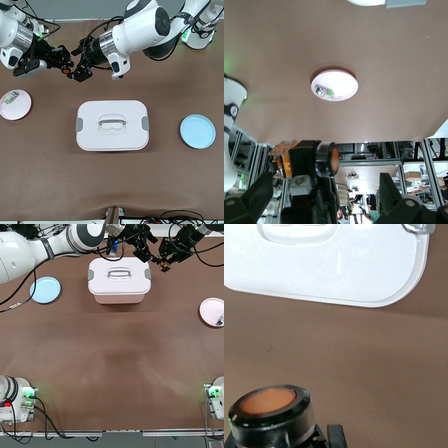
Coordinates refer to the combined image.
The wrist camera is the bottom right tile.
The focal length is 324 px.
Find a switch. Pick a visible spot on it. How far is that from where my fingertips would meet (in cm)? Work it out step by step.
Where the fingertips would meet: pixel (287, 441), depth ≈ 16.4 cm
Switch: pixel (271, 415), depth ≈ 12.3 cm
Ahead = object depth − fingertip depth = 12.3 − 16.4 = -4.1 cm
Right of the fingertips ≈ -0.3 cm
Down from the fingertips ≈ -2.5 cm
Total distance = √(ahead² + right² + down²) = √((-4.1)² + (-0.3)² + (-2.5)²) = 4.8 cm
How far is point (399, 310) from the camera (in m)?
0.521
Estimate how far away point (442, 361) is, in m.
0.500
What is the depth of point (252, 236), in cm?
45.3
